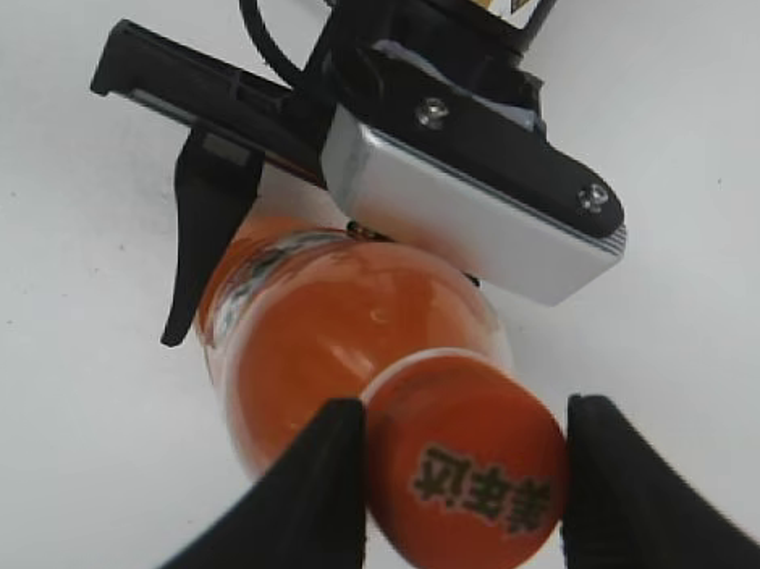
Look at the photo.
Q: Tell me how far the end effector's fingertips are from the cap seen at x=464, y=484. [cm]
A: Approximately 1.5 cm
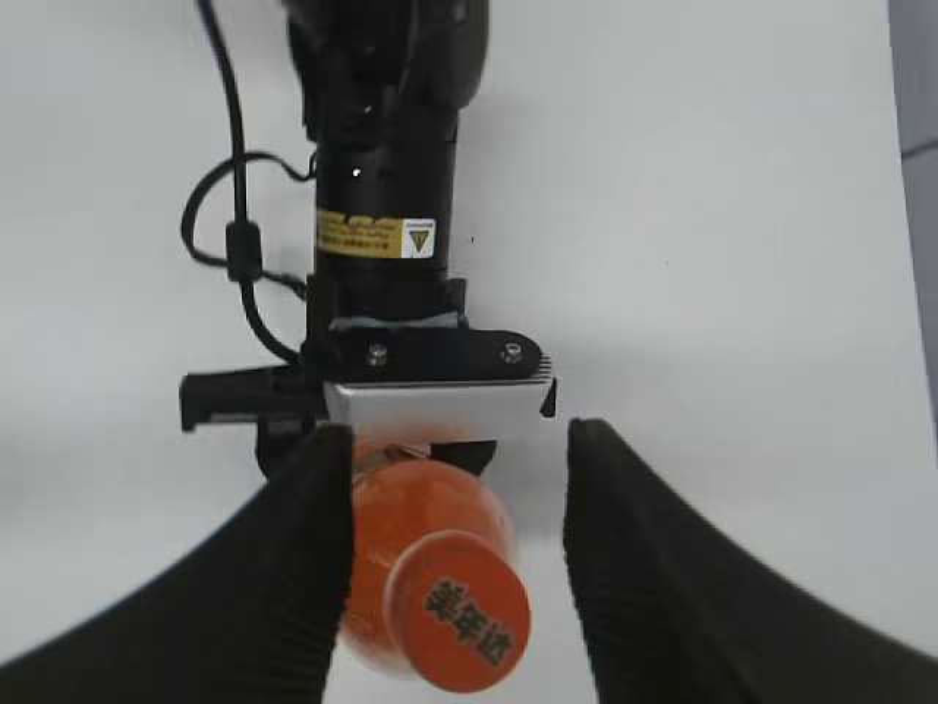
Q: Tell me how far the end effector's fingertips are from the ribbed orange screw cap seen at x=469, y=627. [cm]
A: Approximately 4.4 cm
